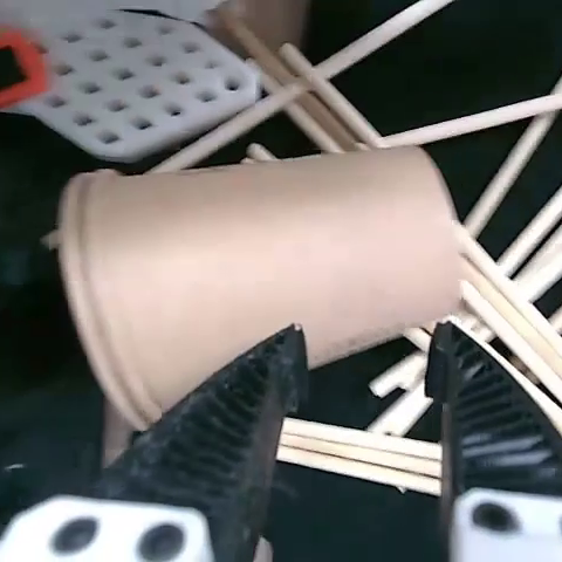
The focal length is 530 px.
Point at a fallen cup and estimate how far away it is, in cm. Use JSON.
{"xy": [255, 258], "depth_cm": 12.9}
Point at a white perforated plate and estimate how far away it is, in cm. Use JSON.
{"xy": [151, 81], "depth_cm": 16.3}
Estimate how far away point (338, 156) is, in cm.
14.9
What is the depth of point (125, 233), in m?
0.125
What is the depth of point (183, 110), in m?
0.166
